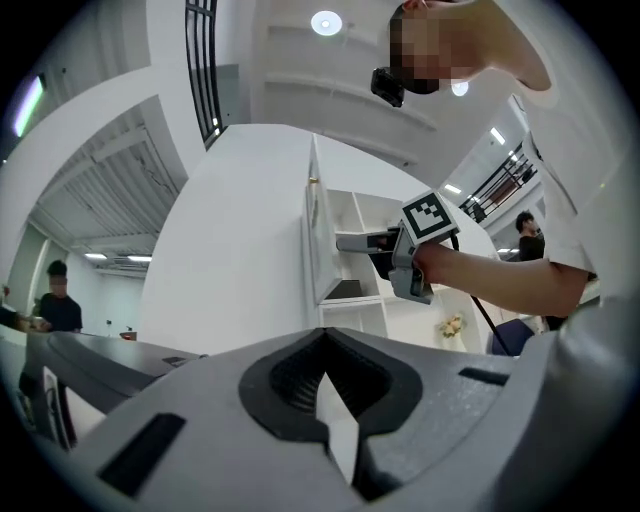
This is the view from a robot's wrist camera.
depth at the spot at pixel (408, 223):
194 mm
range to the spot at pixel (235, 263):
793 mm
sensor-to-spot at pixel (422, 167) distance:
5136 mm
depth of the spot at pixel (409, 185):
1642 mm
